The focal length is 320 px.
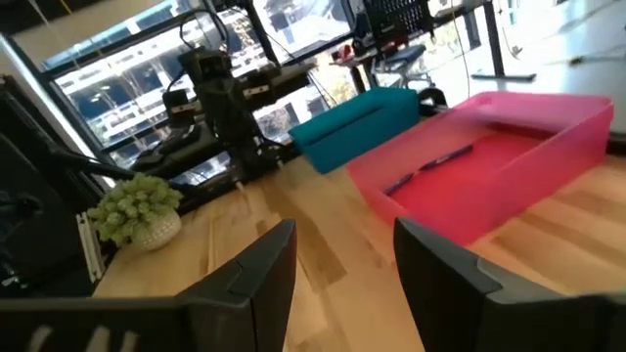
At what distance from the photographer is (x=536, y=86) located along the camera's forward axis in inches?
106.44

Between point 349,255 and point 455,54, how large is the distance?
3818 millimetres

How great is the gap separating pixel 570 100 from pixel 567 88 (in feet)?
8.847

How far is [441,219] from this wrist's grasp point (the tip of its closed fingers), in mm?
220

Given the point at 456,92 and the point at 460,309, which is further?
the point at 456,92

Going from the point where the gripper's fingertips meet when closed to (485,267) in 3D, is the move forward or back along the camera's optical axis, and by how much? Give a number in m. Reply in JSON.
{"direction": "back", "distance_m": 0.038}

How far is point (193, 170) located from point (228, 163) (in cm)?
27.1

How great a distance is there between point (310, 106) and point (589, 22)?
10.581 feet

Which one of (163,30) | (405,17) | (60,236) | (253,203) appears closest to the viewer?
(253,203)

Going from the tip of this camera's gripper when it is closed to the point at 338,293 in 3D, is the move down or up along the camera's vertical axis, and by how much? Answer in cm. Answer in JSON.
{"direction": "down", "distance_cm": 10.8}

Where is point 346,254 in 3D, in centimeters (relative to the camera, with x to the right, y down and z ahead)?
(3.5, 9.6, 39.2)

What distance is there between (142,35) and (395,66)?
2677 mm

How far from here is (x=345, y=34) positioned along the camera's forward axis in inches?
139.00

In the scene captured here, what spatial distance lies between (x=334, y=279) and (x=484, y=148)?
0.305m

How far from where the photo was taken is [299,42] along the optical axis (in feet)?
11.383

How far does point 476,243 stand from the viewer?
32.7cm

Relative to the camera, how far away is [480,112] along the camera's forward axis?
19.57 inches

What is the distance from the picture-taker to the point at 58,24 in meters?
2.938

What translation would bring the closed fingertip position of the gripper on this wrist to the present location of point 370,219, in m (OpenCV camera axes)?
(0.060, 0.041, 0.328)

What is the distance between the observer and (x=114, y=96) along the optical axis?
333.0 cm

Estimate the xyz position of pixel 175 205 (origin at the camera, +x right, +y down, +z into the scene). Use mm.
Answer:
(-281, 58, 623)

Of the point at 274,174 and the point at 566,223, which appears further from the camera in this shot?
the point at 274,174

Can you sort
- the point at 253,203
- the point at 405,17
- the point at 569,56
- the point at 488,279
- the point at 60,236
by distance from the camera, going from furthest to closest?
1. the point at 569,56
2. the point at 405,17
3. the point at 60,236
4. the point at 253,203
5. the point at 488,279

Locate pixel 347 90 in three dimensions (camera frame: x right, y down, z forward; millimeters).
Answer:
(314, -924, 3422)

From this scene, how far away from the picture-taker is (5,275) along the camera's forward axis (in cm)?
70.3

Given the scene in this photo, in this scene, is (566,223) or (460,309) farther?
(566,223)

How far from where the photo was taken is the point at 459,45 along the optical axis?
3541 mm
